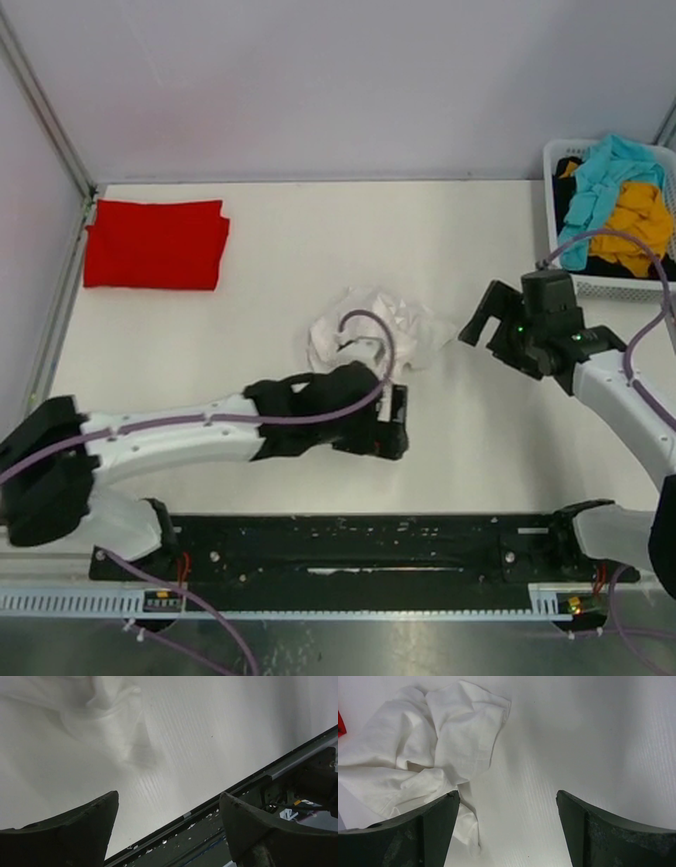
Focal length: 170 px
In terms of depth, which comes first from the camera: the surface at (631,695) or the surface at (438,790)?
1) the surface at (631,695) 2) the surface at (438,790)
1)

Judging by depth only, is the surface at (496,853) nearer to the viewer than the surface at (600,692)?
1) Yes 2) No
2)

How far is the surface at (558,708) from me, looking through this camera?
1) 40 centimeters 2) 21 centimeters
2)

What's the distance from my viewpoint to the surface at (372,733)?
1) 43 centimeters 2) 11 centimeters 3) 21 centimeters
3)

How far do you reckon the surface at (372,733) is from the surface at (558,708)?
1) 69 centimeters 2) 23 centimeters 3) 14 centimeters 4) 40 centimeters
2)

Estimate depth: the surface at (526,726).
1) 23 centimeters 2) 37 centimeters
1)

